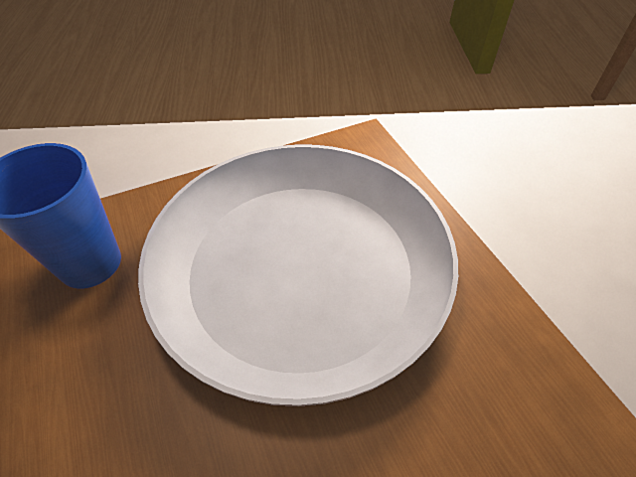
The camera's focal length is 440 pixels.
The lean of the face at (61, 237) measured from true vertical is 6 degrees.
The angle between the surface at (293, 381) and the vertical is 59 degrees.
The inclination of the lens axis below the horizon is 52 degrees.
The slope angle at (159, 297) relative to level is 47 degrees.
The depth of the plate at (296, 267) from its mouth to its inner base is 2.9 centimeters.
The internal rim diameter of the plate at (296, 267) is 24.6 centimeters.
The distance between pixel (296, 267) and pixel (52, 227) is 18.5 centimeters.
